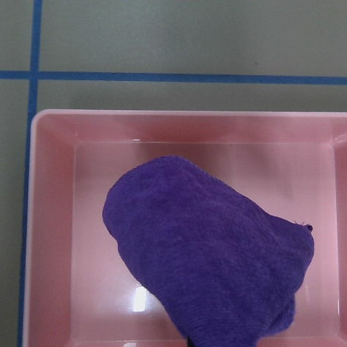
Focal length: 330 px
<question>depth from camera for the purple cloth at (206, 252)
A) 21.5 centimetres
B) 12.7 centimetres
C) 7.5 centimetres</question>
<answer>A</answer>
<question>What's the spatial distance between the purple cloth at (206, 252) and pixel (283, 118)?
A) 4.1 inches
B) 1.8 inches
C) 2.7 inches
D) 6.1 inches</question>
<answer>D</answer>
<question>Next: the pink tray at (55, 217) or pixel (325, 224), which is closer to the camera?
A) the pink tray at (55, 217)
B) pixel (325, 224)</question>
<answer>A</answer>
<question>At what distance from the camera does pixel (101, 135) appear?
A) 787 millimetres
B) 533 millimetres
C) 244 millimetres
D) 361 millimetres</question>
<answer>D</answer>
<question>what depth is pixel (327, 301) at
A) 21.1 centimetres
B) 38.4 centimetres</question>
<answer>B</answer>
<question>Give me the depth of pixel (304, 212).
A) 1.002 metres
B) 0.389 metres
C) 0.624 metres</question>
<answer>B</answer>
